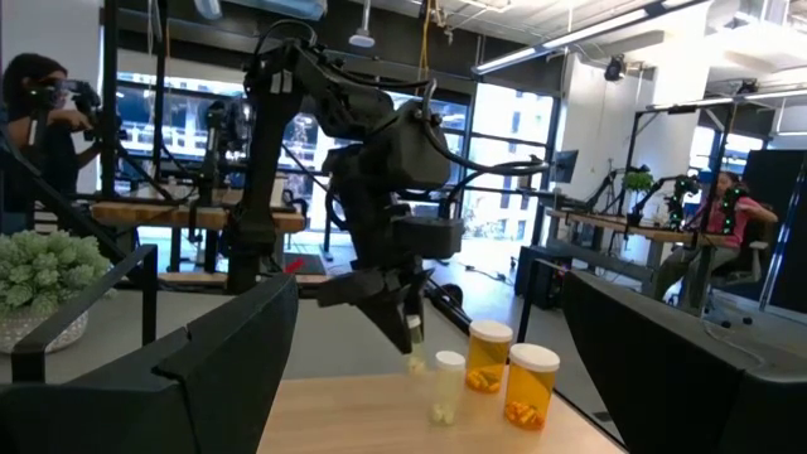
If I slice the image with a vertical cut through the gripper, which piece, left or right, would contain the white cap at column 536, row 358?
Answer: right
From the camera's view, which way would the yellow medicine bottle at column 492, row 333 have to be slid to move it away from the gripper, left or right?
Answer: right
